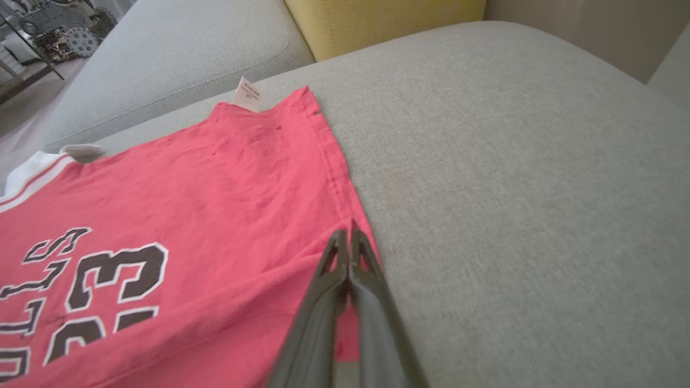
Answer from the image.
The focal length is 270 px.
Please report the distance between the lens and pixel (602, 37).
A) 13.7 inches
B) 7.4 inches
A) 13.7 inches
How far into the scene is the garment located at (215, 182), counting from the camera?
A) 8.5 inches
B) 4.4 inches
A) 8.5 inches
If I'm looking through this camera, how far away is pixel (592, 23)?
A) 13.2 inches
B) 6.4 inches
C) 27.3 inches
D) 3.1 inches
A) 13.2 inches
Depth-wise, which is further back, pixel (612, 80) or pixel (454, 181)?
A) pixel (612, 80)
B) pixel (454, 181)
A) pixel (612, 80)
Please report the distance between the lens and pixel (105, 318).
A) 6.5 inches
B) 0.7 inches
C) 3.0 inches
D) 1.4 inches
A) 6.5 inches
